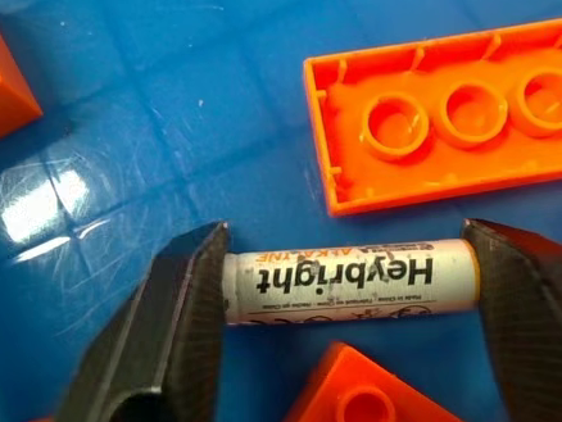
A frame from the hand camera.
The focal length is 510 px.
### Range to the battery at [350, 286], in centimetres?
About 9.6 centimetres.

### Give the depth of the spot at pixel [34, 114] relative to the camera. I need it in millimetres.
About 110 millimetres.

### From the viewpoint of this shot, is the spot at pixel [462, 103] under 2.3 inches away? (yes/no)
No.

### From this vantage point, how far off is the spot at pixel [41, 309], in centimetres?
About 10.5 centimetres.

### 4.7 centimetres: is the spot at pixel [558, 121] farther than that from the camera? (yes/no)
Yes.

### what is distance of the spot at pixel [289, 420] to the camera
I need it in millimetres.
About 99 millimetres.

